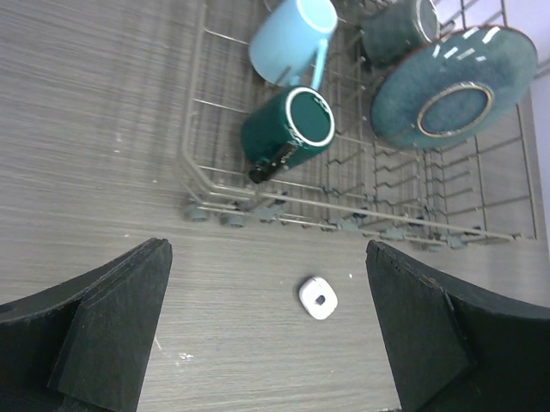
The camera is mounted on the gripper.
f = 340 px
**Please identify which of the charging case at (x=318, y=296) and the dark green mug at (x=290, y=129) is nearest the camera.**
Of the charging case at (x=318, y=296) and the dark green mug at (x=290, y=129), nearest the camera position is the dark green mug.

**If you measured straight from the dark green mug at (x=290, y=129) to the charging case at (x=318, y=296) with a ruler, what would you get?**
From the dark green mug at (x=290, y=129) to the charging case at (x=318, y=296) it is 22.3 cm.

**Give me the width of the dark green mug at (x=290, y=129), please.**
The real-world width of the dark green mug at (x=290, y=129) is close to 7.8 cm.

